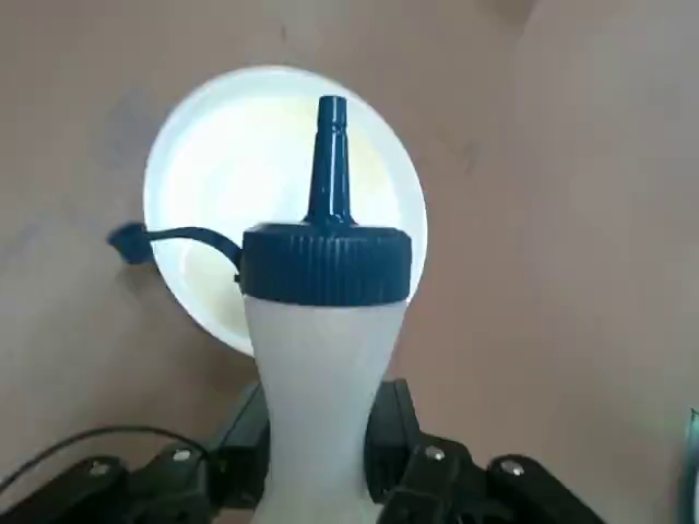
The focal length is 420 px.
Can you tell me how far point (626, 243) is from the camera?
466 mm

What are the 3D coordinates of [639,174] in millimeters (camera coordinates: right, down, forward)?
(340, -110, 497)

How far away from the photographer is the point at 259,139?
26.7cm

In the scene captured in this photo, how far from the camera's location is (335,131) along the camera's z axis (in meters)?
0.109

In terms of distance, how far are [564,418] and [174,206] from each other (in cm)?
37.0

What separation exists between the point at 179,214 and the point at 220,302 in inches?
2.18

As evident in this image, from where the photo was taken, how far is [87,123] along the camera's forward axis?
228 millimetres

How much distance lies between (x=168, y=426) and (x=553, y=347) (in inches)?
12.83

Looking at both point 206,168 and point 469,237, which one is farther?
point 469,237

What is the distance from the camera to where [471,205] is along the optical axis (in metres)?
0.358

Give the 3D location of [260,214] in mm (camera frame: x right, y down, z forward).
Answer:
(-59, -33, 269)

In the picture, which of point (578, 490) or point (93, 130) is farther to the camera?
point (578, 490)

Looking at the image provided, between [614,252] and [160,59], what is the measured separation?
459mm

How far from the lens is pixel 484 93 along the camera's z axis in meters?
0.384

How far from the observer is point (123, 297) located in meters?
0.227

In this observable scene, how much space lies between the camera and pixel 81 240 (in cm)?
22.0

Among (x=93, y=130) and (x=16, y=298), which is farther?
(x=93, y=130)

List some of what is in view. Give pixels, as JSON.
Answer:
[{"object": "sauce bottle", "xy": [326, 349]}]
